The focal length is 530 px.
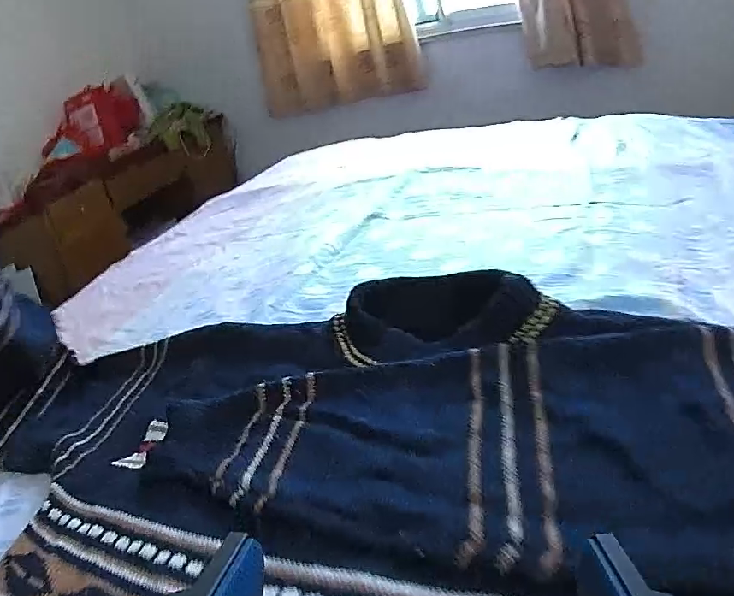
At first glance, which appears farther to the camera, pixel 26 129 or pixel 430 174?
pixel 26 129

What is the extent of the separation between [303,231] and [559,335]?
49.3 centimetres

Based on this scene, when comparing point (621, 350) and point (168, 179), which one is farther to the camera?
point (168, 179)

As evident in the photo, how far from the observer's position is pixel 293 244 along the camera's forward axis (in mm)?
704

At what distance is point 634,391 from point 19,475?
496 mm

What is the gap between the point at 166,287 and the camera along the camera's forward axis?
701mm

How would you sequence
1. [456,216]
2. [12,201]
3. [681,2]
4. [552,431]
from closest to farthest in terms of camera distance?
[552,431] → [456,216] → [681,2] → [12,201]

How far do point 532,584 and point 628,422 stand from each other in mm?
104

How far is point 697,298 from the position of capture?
35.4 cm

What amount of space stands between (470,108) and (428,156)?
1.180 m

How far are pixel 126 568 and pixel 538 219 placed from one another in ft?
1.705

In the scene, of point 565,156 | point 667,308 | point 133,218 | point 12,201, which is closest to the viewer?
point 667,308

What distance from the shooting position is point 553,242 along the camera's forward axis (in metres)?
0.503

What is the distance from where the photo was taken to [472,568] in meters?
0.197

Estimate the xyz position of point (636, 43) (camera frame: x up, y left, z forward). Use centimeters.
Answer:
(101.5, -95.7, 163.9)

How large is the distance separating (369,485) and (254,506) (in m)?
0.066

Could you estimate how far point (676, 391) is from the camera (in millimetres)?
247

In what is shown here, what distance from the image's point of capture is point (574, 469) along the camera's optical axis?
0.751 feet

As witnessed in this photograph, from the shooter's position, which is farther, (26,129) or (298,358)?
(26,129)

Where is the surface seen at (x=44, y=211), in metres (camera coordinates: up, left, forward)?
(0.368, 1.171, 1.653)

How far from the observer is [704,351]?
0.263 meters

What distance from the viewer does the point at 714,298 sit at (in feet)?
1.139

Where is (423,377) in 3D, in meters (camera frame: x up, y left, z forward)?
(-0.049, -0.035, 0.324)
